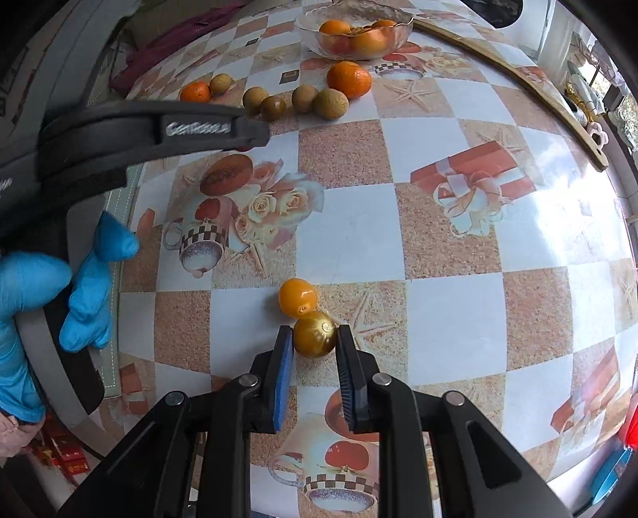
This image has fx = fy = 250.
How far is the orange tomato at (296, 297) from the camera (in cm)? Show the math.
Actual size ≈ 2.3 cm
Edge pixels: (279, 307), (314, 287)
Size in the image = sqrt((314 - 279)^2 + (307 - 287)^2) = 40 px
Depth = focal length * actual size / size in the image = 250 * 2.3 / 40 = 14.4 cm
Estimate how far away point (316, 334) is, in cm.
12.0
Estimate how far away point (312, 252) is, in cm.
15.3
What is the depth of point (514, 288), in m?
0.12
